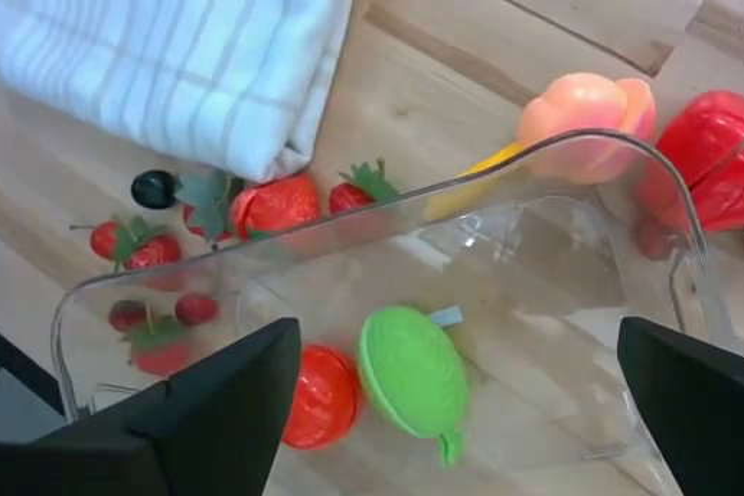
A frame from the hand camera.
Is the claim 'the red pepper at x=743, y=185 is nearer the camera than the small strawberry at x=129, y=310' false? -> no
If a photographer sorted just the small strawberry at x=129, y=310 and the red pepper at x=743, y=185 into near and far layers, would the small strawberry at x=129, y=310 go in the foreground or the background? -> the background
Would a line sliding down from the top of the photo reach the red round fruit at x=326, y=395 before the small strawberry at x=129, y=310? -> no
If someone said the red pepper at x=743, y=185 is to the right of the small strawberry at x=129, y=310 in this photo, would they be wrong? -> no
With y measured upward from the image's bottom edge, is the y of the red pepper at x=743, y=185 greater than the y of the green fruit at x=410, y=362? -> yes
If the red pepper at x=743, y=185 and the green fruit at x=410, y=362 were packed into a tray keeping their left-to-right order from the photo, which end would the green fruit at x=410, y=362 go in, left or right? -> left
